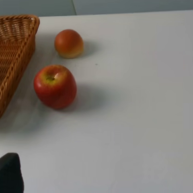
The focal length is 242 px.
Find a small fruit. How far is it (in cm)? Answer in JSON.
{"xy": [69, 44], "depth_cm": 54.8}
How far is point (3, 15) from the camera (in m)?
0.834
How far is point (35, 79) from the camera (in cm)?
45.0
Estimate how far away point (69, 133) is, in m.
0.450
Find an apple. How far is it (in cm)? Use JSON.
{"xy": [55, 86], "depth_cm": 43.6}
